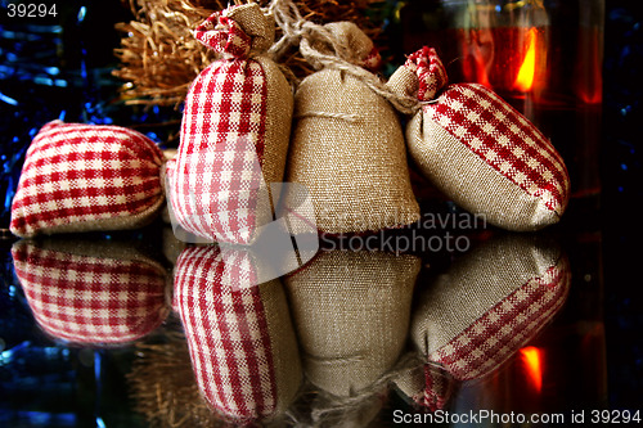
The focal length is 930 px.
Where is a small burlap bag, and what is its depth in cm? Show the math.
Location: (349, 138)
Endpoints: (326, 25), (367, 230)
Apparent size = √((367 - 326)² + (230 - 25)²) = 209 px
Real size ≈ 7.5 cm
Depth = focal length × real size / apparent size = 930 × 7.5 / 209 = 33.4 cm
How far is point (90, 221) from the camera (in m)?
0.370
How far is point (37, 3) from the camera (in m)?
0.435
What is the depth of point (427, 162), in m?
0.342
